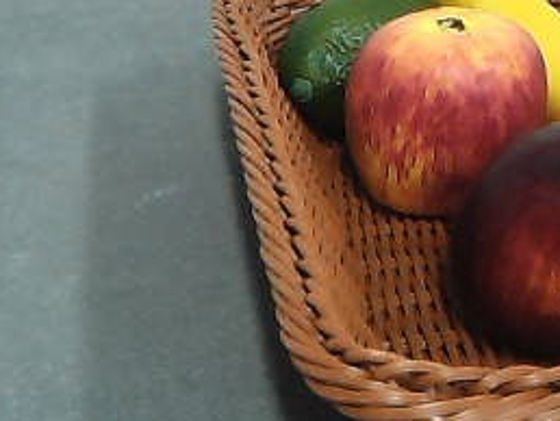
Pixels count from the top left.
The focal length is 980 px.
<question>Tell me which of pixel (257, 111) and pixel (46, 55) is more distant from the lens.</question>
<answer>Pixel (46, 55).</answer>
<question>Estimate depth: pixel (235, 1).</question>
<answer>~41.4 centimeters.</answer>
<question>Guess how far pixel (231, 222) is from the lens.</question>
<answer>~38.2 centimeters.</answer>
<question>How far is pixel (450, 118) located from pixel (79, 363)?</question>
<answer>~14.4 centimeters.</answer>
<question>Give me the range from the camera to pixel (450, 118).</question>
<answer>~32.7 centimeters.</answer>
